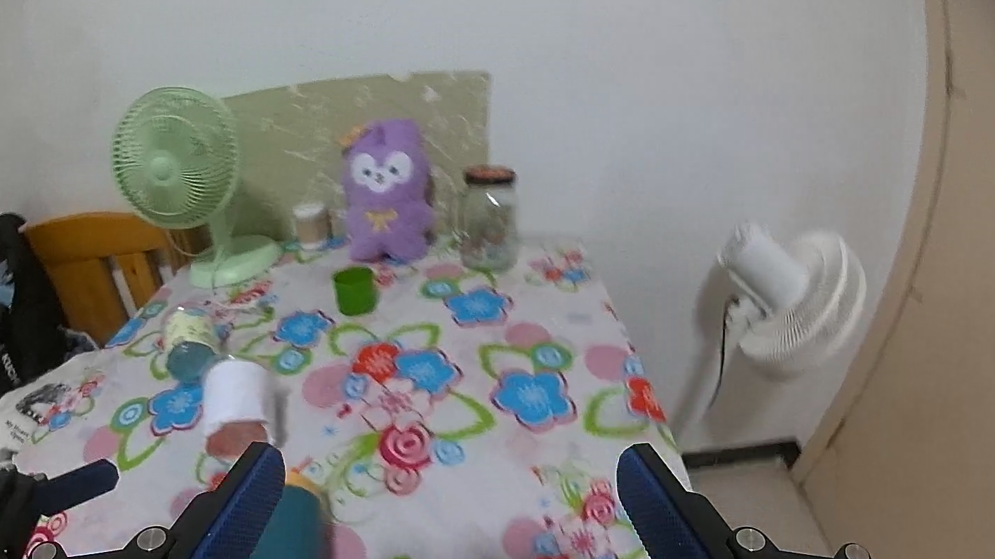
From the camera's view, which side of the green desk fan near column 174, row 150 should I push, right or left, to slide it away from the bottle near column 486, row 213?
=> right
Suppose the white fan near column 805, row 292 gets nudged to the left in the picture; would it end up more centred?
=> yes
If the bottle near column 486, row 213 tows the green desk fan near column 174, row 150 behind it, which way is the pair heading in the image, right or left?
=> right
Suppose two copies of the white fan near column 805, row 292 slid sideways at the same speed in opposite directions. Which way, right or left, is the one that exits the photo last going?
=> left
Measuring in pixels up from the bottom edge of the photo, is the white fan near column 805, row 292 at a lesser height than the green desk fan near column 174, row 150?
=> yes
